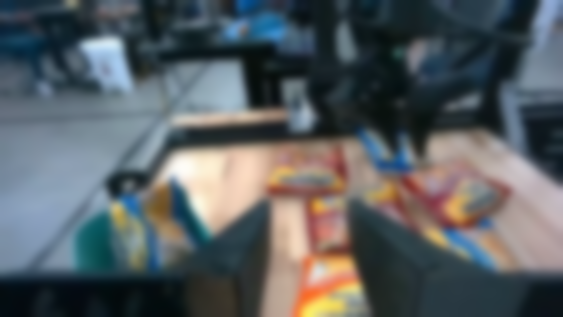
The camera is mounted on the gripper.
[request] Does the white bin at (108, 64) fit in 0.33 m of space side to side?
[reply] no
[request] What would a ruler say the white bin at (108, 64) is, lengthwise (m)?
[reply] It's 0.60 m long.
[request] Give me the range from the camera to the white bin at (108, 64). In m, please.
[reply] That's 3.43 m.
